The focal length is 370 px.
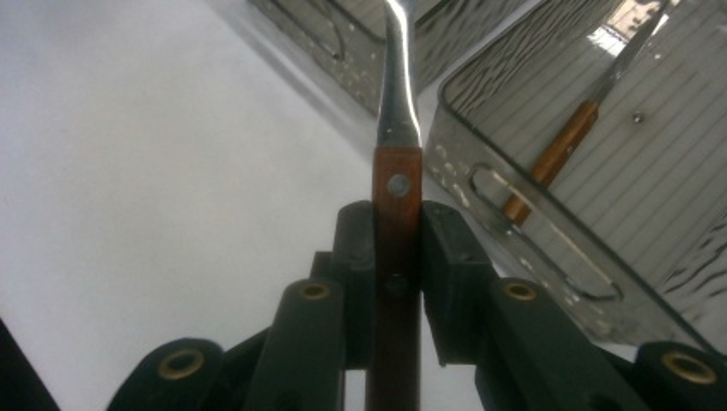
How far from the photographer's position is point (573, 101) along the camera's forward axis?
0.803ft

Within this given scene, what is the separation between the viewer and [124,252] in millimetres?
223

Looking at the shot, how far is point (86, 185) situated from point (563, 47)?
330mm

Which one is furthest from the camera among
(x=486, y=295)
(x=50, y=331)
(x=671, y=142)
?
(x=671, y=142)

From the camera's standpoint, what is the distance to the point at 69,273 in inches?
8.65

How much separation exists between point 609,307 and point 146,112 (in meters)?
0.291

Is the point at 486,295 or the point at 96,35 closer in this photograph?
the point at 486,295

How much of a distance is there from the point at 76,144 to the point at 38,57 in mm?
79

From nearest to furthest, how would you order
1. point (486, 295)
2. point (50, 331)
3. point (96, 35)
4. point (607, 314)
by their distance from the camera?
1. point (486, 295)
2. point (607, 314)
3. point (50, 331)
4. point (96, 35)

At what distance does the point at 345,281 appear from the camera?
0.071 m

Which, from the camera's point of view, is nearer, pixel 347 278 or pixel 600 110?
pixel 347 278

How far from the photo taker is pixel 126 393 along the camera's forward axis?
5.1 cm

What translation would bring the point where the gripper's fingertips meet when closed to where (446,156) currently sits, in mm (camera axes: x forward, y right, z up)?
(83, 35, 35)

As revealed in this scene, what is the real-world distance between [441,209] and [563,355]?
43 millimetres

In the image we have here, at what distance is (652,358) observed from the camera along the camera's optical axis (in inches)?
2.21

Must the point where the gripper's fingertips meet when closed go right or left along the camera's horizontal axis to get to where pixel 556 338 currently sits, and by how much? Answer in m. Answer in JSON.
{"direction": "right", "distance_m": 0.021}

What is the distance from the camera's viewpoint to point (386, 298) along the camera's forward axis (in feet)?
0.290

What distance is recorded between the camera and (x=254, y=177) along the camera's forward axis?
0.772 ft

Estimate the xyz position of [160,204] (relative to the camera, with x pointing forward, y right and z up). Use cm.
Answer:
(23.1, -12.6, 0.2)

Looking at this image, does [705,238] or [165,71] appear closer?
[705,238]

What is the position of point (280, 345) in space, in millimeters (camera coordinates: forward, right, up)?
(55, -12, -21)

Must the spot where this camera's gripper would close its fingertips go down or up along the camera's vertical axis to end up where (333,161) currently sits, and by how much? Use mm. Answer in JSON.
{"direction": "up", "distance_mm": 37}

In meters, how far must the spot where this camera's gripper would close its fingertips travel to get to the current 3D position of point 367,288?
0.043

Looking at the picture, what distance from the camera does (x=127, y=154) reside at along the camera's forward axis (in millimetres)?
241

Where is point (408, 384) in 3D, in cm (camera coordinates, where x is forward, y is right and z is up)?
(8.7, 1.1, -4.2)

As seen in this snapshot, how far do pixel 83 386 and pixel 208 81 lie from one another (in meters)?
0.198

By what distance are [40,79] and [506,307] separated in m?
0.332
